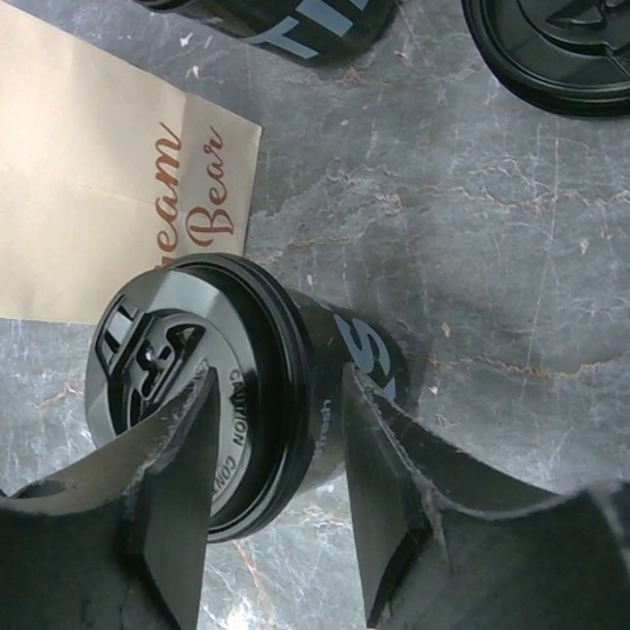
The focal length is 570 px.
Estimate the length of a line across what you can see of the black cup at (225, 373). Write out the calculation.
Actual size ≈ 8.7 cm
Edges: (126, 286), (336, 470)
Size in the image = √((336 - 126)² + (470 - 286)²) = 279 px
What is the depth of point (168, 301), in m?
0.169
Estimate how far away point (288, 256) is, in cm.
28.0
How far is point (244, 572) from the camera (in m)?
0.285
